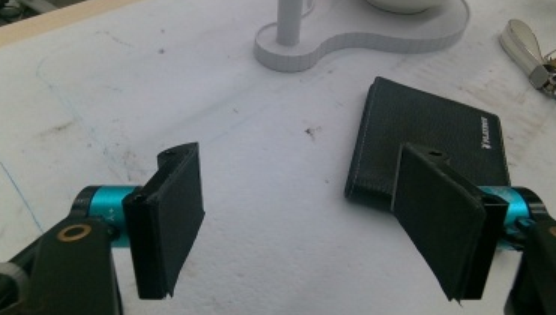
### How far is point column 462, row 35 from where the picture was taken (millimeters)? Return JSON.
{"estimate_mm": 338}

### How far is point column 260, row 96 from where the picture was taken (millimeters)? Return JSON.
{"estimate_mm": 258}

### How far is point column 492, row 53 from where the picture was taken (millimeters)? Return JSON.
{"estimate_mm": 322}

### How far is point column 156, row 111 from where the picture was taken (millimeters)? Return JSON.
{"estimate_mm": 240}

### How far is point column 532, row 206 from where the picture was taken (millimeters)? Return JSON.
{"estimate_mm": 80}

